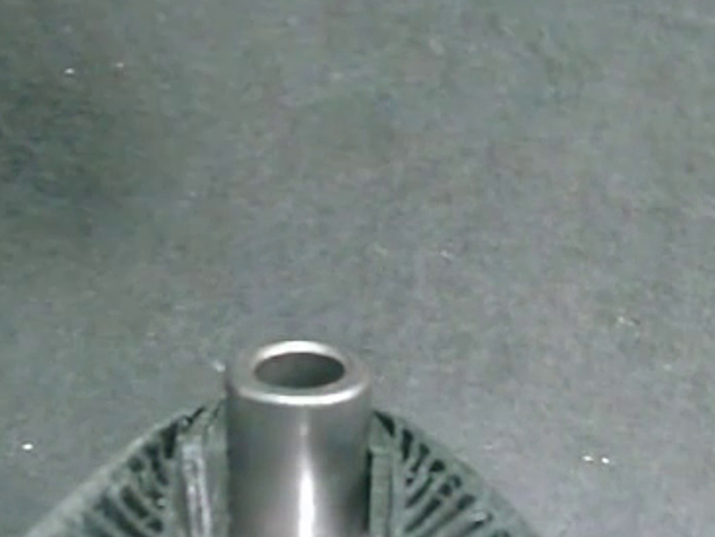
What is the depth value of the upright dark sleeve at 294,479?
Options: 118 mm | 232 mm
118 mm
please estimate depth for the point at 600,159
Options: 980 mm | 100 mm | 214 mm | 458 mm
214 mm
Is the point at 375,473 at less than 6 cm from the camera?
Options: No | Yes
No
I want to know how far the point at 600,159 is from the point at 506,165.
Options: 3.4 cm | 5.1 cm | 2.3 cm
2.3 cm
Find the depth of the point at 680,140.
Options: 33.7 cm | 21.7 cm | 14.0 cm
21.7 cm
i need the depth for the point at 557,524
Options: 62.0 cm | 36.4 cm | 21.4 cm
21.4 cm
